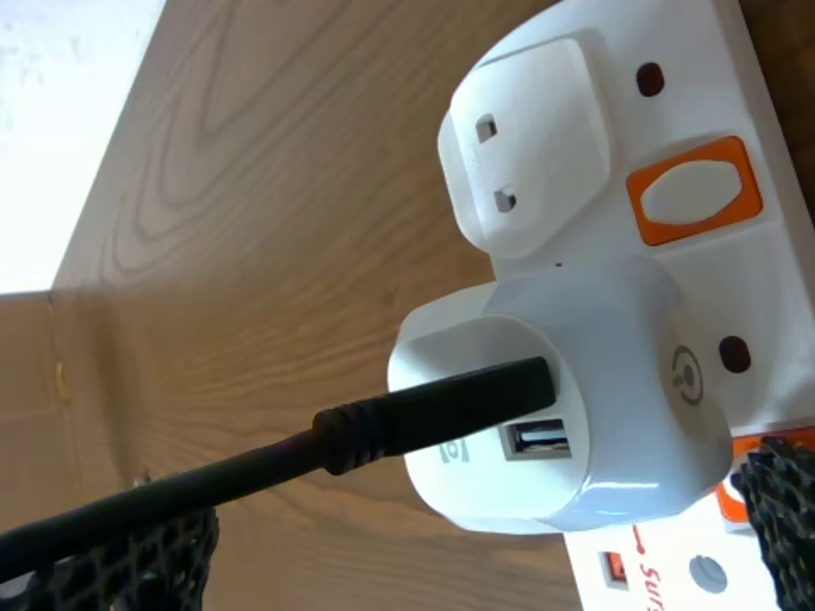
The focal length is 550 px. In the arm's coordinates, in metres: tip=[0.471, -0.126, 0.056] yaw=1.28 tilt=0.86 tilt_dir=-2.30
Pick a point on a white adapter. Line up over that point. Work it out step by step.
White adapter: at (523, 477)
Spot straight below the gripper: (493, 489)
Offset right in the image ≈ 0.007 m
Offset up in the image ≈ 0.004 m
Image right, in the arm's axes = (cos(yaw), sin(yaw)) = (cos(1.28), sin(1.28)) = (0.287, 0.958)
Image up, in the arm's axes = (-sin(yaw), cos(yaw)) = (-0.958, 0.287)
Move = offset right × image right + offset up × image up = 0.007 × (0.287, 0.958) + 0.004 × (-0.958, 0.287) = (-0.002, 0.008) m
Goal = tip + move = (0.471, -0.126) + (-0.002, 0.008) = (0.469, -0.118) m
Length of the move = √((-0.002)² + 0.008²) = 0.008 m
Already lined up (within 0.02 m)? 0.008 < 0.02, so yes
